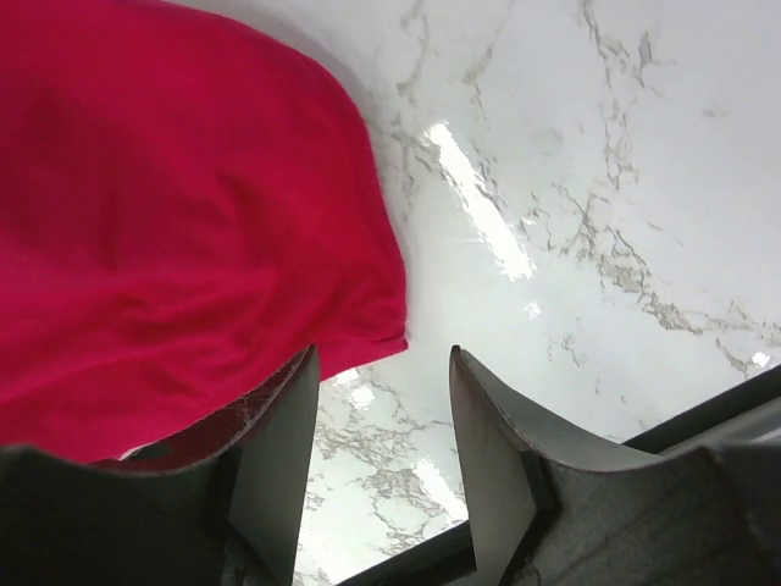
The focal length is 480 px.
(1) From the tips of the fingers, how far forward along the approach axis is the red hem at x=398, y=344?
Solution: 1.9in
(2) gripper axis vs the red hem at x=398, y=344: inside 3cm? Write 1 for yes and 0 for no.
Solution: 0
